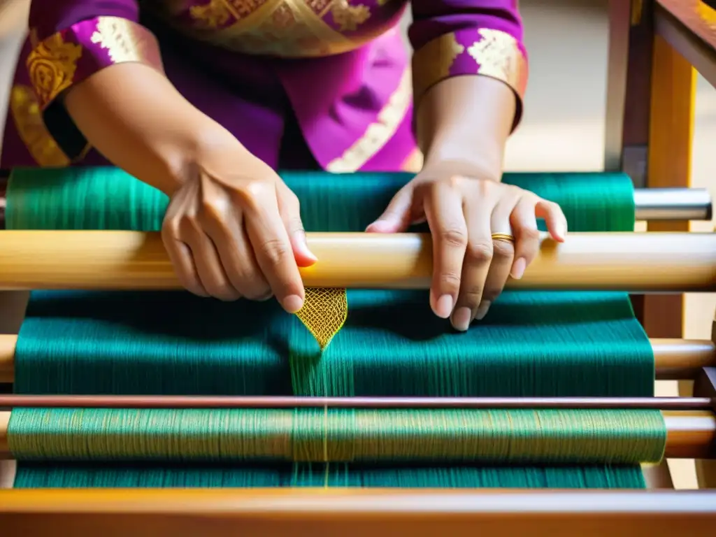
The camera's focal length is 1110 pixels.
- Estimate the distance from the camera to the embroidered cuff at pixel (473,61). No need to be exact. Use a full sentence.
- The embroidered cuff at pixel (473,61) is at a depth of 1008 millimeters.
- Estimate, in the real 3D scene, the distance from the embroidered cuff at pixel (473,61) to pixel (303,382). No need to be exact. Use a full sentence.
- The vector from the embroidered cuff at pixel (473,61) to pixel (303,382) has a length of 343 millimeters.
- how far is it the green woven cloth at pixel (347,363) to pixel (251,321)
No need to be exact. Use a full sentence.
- The green woven cloth at pixel (347,363) and pixel (251,321) sit about 91 millimeters from each other.
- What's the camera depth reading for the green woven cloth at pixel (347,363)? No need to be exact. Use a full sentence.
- From the lens, the green woven cloth at pixel (347,363) is about 873 millimeters away.
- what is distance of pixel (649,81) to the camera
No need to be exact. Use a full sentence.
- By my estimate, pixel (649,81) is 1144 millimeters from the camera.
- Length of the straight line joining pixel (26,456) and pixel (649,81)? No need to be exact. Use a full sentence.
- As the crow flies, pixel (26,456) to pixel (649,81) is 709 millimeters.
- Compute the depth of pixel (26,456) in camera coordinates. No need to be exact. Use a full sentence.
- Pixel (26,456) sits 862 millimeters from the camera.
